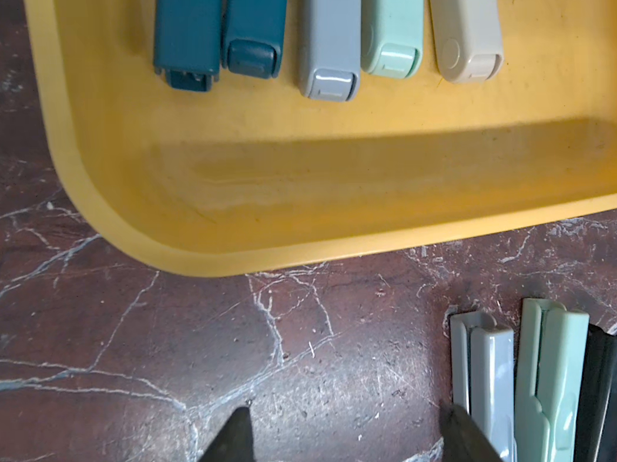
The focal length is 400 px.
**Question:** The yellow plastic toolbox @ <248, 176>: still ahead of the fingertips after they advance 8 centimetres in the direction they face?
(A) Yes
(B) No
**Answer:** (A)

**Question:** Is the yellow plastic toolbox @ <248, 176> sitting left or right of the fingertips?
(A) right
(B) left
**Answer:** (B)

